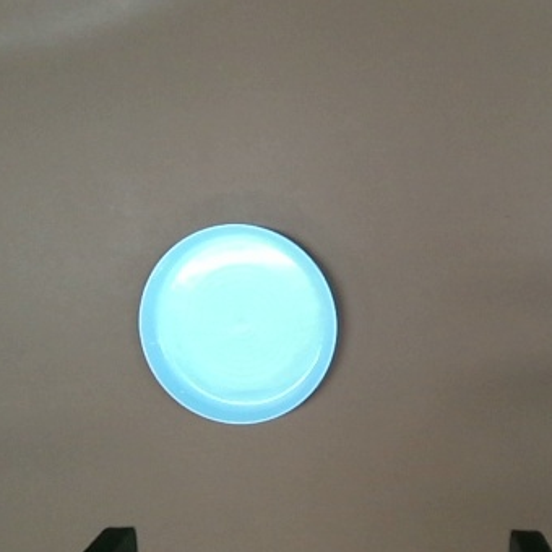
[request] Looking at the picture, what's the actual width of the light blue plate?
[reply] Maybe 18.5 cm.
